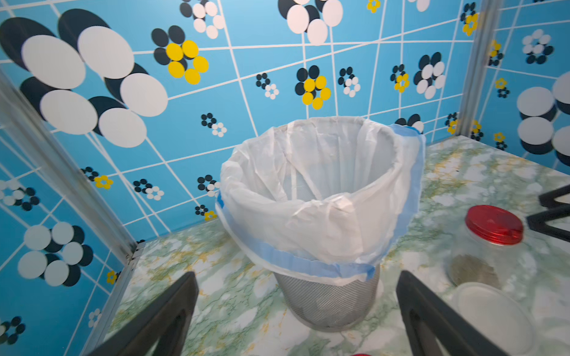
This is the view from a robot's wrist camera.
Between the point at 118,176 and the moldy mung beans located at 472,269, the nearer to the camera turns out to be the moldy mung beans located at 472,269.
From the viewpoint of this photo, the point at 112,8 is 401 mm away.
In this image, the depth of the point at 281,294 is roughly 417 mm.
